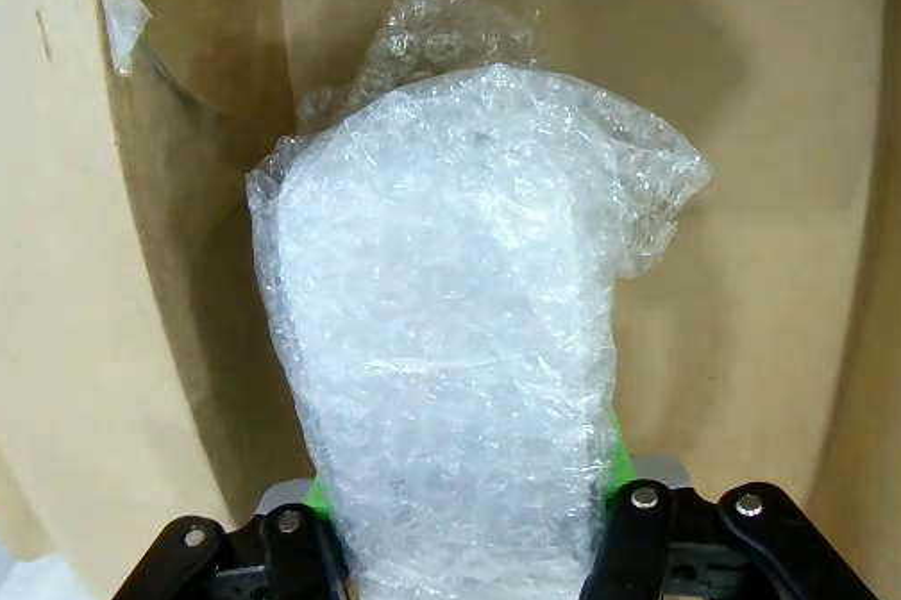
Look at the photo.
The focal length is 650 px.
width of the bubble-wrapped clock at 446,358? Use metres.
0.058 metres.
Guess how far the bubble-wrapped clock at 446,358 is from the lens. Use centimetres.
9.6 centimetres.
